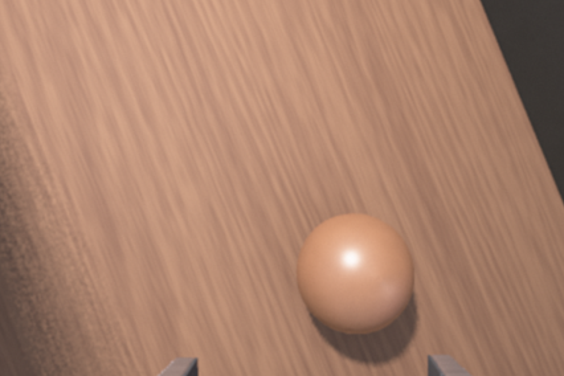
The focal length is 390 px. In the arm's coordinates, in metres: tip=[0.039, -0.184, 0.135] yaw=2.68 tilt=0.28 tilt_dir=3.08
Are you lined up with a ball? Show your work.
Ball: pixel (355, 273)
Where the gripper would land: (270, 313)
Error right in the picture ≈ 0.032 m
Error up in the picture ≈ 0.029 m
Picture right, in the arm's axes = (cos(yaw), sin(yaw)) = (cos(2.68), sin(2.68)) = (-0.895, 0.445)
Picture up, in the arm's axes = (-sin(yaw), cos(yaw)) = (-0.445, -0.895)
Move = error right · picture right + error up · picture up = 0.032 · (-0.895, 0.445) + 0.029 · (-0.445, -0.895) = (-0.042, -0.012) m
New position = tip + move = (0.039, -0.184) + (-0.042, -0.012) = (-0.003, -0.196) m
Distance to move = √((-0.042)² + (-0.012)²) = 0.044 m
Lined up (within 0.02 m)? 0.044 ≥ 0.02, so no
